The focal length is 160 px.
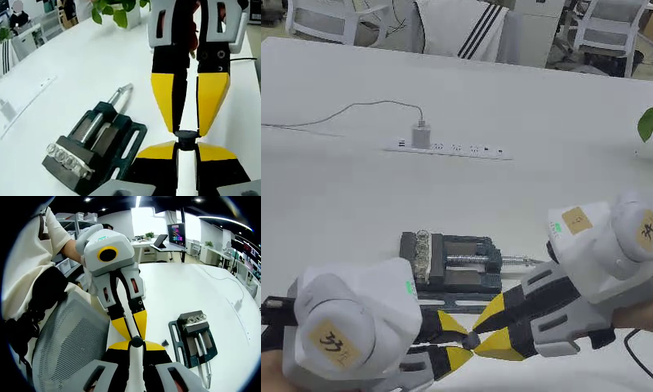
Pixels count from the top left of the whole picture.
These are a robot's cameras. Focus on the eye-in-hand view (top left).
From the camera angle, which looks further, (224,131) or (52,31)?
(52,31)

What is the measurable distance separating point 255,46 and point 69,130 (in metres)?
2.225

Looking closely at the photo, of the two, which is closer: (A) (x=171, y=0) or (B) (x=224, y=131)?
(A) (x=171, y=0)

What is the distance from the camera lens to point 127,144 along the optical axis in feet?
0.813

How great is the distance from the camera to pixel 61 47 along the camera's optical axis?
2.568 ft

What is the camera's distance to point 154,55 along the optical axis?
13.1 centimetres

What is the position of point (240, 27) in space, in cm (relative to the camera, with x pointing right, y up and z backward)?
(7.5, 4.9, -8.7)

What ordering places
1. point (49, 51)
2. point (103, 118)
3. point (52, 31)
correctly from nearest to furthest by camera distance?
point (103, 118)
point (49, 51)
point (52, 31)

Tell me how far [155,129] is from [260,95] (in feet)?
0.676

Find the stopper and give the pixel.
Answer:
(185, 139)

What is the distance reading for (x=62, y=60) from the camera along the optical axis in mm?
624

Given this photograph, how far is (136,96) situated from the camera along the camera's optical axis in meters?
0.334

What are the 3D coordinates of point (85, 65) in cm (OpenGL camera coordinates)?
(-15.3, 9.8, -52.1)

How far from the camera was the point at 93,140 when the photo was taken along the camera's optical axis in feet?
0.798

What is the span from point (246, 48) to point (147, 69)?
292 millimetres

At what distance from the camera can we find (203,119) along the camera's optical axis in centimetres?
10.6

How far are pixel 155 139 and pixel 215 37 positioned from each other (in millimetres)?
183

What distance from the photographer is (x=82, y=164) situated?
0.192 metres
